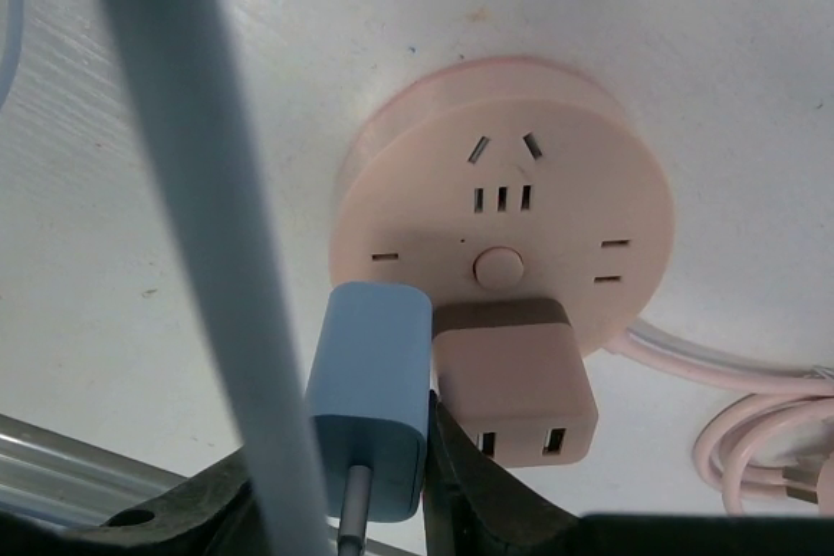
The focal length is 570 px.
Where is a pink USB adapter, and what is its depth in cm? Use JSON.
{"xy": [511, 381], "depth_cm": 14.7}
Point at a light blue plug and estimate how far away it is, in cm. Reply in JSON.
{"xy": [371, 395], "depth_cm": 11.7}
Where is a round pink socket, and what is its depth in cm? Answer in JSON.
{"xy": [501, 236], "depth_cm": 15.7}
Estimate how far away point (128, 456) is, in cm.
28.1
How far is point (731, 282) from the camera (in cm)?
20.2
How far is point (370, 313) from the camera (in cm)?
13.2
